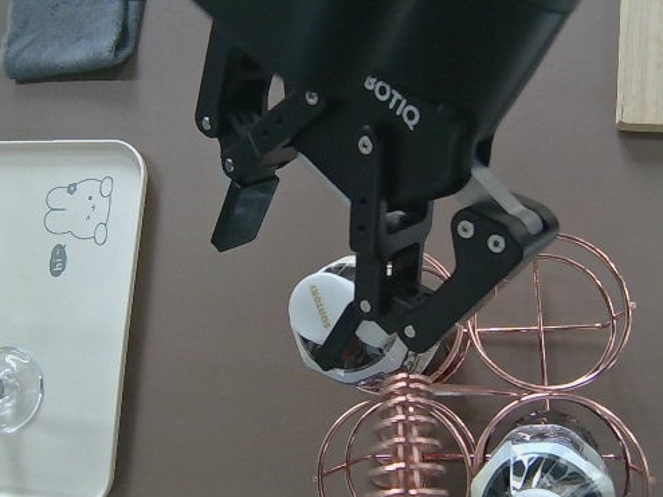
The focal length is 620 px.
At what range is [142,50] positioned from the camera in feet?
1.846

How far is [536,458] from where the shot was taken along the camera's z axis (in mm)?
314

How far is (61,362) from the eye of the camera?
0.526m

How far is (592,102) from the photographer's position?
18.18 inches

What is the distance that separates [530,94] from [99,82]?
1.219ft

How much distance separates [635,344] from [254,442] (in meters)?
0.288

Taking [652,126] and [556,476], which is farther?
[652,126]

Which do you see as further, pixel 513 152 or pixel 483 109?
pixel 513 152

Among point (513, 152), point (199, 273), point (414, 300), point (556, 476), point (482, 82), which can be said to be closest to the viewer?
point (482, 82)

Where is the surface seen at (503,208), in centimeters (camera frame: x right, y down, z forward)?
(5.2, -1.2, 18.7)

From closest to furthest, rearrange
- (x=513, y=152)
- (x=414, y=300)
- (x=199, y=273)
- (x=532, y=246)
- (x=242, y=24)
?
(x=242, y=24) < (x=532, y=246) < (x=414, y=300) < (x=513, y=152) < (x=199, y=273)

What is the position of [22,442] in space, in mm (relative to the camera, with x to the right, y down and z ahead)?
(-254, 160, 522)

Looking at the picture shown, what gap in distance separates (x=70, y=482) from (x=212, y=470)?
0.396 ft

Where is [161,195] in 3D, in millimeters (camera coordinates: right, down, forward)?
(-143, -45, 534)

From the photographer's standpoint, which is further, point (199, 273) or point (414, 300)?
point (199, 273)

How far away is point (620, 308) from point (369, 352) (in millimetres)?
246

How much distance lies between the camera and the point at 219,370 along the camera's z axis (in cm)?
49.5

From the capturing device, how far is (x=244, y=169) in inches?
9.17

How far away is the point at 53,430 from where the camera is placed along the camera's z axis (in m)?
0.517

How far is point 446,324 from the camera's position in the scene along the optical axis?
0.676ft

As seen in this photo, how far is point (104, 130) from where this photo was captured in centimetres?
55.8

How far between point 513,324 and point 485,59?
32.2 centimetres

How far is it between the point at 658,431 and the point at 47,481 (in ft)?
1.527
